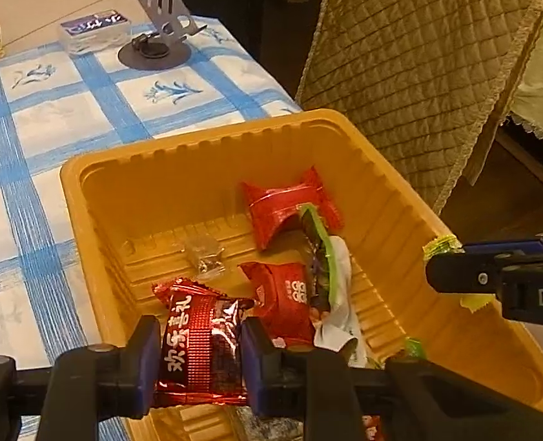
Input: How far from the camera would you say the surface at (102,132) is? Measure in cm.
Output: The surface at (102,132) sits about 42.6 cm away.
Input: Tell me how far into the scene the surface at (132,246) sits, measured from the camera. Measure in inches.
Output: Its depth is about 13.1 in.
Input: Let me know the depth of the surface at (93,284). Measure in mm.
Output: Its depth is about 233 mm.
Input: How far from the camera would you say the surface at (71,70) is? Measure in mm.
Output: Its depth is about 503 mm.
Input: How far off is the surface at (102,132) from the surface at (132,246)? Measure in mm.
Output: My estimate is 150 mm.
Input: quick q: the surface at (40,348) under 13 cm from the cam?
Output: No
